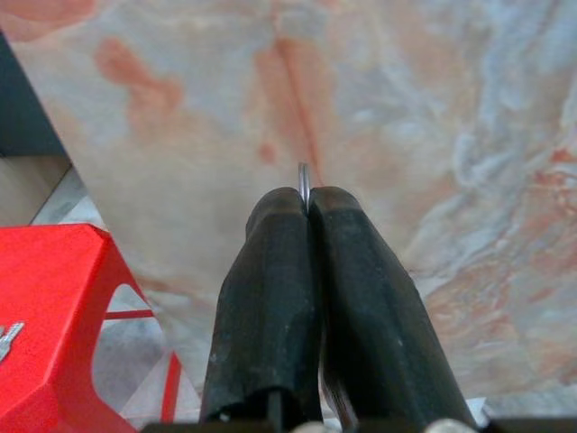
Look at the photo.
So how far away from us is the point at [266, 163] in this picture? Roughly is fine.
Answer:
roughly 207 mm
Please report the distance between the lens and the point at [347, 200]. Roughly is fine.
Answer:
roughly 82 mm
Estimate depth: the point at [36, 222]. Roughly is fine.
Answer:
roughly 1205 mm
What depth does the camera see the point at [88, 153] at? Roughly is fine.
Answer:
roughly 190 mm
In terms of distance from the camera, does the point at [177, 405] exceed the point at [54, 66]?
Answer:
yes
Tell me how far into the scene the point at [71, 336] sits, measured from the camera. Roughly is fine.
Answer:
roughly 432 mm
